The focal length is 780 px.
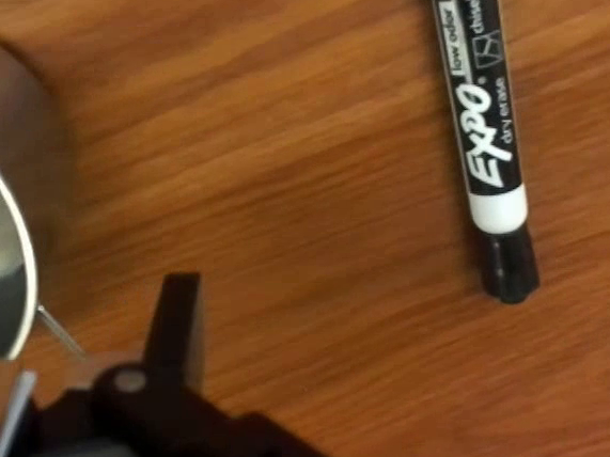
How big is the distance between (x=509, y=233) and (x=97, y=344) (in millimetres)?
142

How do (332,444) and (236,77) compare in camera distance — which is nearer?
(236,77)

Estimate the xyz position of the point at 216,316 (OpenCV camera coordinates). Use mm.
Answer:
(-30, 30, 267)

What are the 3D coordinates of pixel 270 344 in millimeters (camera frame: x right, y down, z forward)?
(-12, 40, 274)

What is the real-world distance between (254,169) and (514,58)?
0.086 meters

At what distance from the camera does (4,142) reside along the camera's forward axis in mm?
185

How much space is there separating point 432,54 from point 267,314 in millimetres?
102

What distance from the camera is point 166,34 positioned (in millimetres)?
226

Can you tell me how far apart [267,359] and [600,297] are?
118 mm

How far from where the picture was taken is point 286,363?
27.7 centimetres

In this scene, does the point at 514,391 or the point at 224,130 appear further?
the point at 514,391

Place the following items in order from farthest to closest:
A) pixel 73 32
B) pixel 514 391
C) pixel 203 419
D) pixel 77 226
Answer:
1. pixel 514 391
2. pixel 77 226
3. pixel 73 32
4. pixel 203 419

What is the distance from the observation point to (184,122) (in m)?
0.238

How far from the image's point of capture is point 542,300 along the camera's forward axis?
27.5 centimetres

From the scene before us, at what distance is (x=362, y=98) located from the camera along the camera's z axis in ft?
0.785

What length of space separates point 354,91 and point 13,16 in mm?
102

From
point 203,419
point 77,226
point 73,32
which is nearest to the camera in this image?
point 203,419

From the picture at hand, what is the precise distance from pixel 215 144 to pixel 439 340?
10.6 centimetres

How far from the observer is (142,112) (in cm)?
23.5

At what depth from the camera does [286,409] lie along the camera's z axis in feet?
0.935

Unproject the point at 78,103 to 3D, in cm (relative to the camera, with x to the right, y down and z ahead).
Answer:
(-6.8, -3.8, 23.3)

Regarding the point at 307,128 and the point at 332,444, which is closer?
the point at 307,128

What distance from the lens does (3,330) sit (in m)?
0.209
